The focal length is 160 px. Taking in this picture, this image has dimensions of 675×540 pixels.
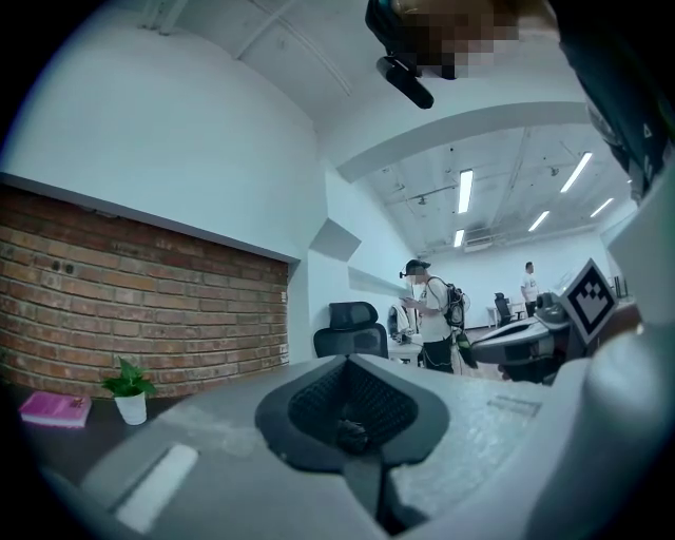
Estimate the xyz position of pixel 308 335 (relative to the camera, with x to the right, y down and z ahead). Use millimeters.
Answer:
(-167, 329, 785)

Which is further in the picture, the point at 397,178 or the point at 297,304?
the point at 397,178

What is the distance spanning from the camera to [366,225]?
1.911 metres

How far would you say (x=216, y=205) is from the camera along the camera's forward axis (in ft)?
1.767

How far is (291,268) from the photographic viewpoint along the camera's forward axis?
95.7 cm

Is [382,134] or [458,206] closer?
[382,134]

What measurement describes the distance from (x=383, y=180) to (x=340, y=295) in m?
2.306

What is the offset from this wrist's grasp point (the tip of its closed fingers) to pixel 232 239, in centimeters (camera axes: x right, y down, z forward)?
(-47.3, -19.5, 49.1)

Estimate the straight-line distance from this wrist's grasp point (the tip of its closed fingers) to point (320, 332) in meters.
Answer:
0.740

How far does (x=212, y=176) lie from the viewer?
520 mm

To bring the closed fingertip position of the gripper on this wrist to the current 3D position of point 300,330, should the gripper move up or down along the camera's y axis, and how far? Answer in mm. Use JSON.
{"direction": "down", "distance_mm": 264}

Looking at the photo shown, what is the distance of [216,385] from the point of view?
49.8cm

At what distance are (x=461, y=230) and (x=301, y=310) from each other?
4824 mm

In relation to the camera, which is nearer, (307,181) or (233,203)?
(233,203)

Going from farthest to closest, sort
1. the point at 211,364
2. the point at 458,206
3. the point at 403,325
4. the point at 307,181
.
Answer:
the point at 458,206 > the point at 403,325 > the point at 307,181 > the point at 211,364

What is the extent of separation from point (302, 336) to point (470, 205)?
4.644m

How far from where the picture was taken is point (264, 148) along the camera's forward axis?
2.531ft

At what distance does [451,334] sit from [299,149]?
2041 millimetres

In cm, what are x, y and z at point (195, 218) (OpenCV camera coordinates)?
(-55.2, -20.6, 46.4)

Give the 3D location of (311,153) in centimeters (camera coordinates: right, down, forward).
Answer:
(-25.2, -104.2, 118.4)

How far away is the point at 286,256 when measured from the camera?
0.848 m

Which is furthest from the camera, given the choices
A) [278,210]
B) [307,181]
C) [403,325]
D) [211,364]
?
[403,325]

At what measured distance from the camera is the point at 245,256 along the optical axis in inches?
29.82

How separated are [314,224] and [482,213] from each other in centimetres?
500.0

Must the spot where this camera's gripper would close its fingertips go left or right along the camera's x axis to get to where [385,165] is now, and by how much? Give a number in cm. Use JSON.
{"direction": "right", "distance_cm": 33.3}

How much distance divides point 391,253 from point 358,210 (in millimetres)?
1586

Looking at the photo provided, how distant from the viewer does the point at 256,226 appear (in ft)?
2.288
